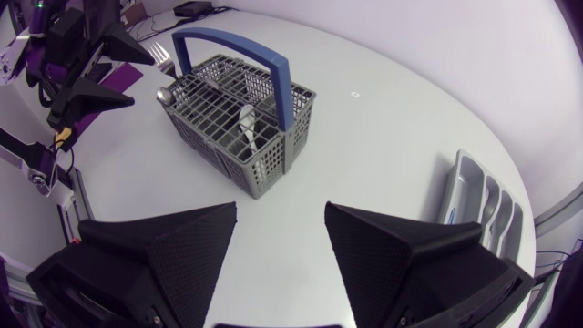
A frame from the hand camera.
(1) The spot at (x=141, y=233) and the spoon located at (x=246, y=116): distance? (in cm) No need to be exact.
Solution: Estimated: 22cm.
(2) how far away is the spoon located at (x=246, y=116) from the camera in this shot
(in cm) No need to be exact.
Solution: The spoon located at (x=246, y=116) sits about 26cm away.
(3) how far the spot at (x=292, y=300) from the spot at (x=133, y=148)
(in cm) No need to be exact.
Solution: I get 44cm.
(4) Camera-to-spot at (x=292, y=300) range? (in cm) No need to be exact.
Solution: Looks like 24cm.
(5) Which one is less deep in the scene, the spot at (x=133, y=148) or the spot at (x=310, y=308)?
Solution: The spot at (x=310, y=308) is closer.
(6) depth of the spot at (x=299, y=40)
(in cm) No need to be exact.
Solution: Its depth is about 60cm.
